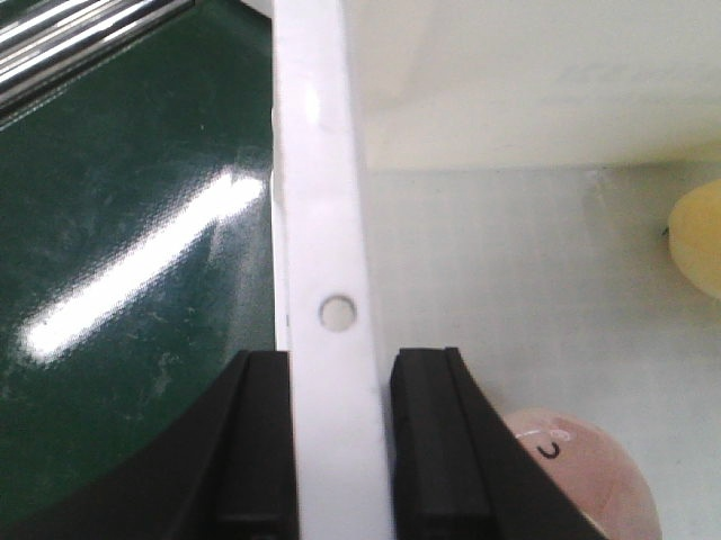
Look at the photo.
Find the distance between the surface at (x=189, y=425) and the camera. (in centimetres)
8.2 cm

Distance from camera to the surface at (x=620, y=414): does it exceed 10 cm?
Yes

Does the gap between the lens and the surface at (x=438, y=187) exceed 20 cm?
Yes

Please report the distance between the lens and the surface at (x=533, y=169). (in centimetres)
35.0 cm

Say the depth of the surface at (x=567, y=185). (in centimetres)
35.3 cm

